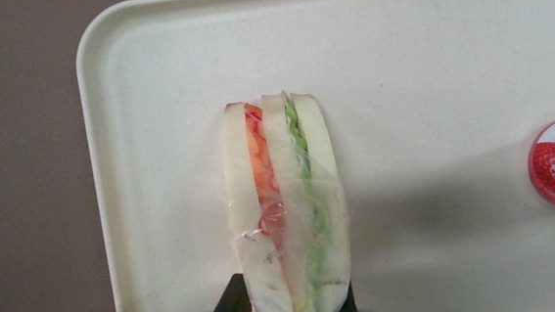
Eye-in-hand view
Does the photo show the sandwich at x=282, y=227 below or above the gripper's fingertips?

above

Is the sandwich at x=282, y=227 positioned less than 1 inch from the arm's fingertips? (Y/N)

N

